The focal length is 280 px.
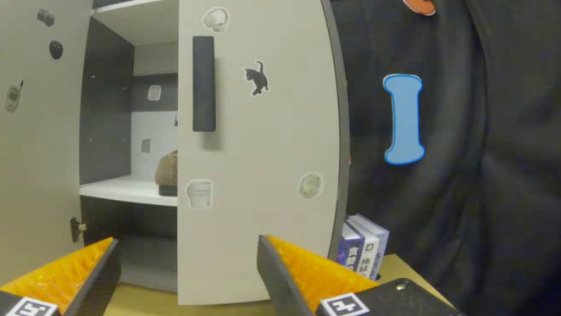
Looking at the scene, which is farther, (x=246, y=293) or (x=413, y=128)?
(x=413, y=128)

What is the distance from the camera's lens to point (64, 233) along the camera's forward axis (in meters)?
0.36

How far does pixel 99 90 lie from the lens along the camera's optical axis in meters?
0.49

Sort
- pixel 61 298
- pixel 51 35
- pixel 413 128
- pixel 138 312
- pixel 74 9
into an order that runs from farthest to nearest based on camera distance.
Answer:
pixel 413 128, pixel 138 312, pixel 74 9, pixel 51 35, pixel 61 298

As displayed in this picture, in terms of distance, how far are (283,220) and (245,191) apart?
3.34 inches

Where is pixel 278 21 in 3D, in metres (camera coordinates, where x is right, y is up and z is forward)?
(0.012, 0.245, 0.391)

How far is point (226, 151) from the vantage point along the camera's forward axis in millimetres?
371

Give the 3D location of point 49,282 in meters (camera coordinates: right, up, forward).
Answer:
(-0.086, -0.064, 0.070)

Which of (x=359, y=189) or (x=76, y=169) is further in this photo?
(x=359, y=189)

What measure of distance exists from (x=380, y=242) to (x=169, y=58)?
0.74 m

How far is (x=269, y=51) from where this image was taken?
15.32 inches

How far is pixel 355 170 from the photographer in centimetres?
82.4

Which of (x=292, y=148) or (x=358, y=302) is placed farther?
(x=292, y=148)

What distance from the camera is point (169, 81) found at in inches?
26.75

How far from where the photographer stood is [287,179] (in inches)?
16.21

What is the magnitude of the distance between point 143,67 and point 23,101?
1.521 ft

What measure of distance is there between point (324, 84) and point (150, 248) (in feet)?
1.92

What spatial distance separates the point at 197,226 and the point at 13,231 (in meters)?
0.28

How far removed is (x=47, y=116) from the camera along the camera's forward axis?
1.045 feet

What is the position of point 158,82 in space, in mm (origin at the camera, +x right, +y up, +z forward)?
(-333, 241, 677)

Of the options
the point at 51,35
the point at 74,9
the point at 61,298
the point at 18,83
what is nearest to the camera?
the point at 61,298

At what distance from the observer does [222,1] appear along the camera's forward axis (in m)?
0.35

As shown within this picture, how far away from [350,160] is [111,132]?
679 mm
